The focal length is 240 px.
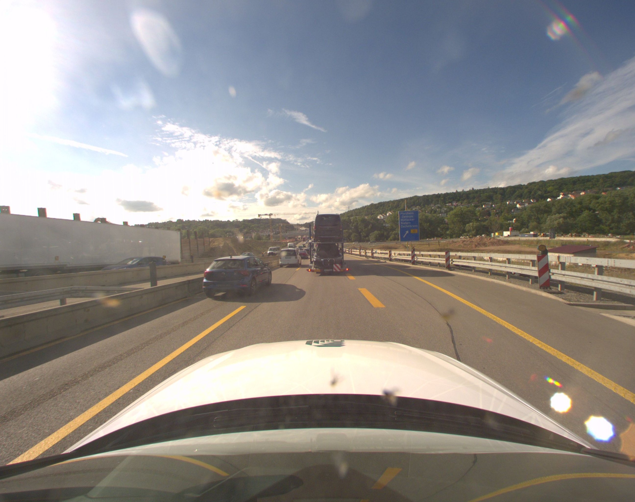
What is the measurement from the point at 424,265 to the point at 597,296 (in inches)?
460

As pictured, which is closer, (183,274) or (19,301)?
(19,301)

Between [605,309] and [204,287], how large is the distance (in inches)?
439

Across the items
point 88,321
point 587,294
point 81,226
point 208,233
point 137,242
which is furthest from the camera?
point 208,233

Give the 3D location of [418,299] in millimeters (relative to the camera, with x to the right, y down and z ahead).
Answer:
(2859, 1466, 7040)

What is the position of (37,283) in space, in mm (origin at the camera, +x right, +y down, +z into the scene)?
(-11783, 1401, 9826)

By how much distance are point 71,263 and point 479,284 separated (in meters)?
23.8

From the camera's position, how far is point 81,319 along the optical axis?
491cm

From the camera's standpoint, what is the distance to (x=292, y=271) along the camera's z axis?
1862 cm

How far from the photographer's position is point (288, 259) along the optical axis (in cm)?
2230

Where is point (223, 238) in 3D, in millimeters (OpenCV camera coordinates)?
(-26059, -2848, 62976)

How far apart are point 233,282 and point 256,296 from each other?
1020 mm

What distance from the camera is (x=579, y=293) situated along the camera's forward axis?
7190mm

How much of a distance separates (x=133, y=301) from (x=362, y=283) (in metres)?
8.05

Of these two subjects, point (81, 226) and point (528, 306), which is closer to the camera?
point (528, 306)

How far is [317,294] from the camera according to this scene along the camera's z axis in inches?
329

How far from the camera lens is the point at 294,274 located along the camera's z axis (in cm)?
1559

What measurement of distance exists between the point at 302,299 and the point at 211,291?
3.02 meters

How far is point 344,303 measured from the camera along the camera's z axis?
6.80 meters

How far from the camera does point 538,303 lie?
6257 millimetres

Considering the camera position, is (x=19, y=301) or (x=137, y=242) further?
(x=137, y=242)

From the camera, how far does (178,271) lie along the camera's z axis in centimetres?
1764

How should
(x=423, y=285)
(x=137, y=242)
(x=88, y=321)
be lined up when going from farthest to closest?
(x=137, y=242) > (x=423, y=285) > (x=88, y=321)
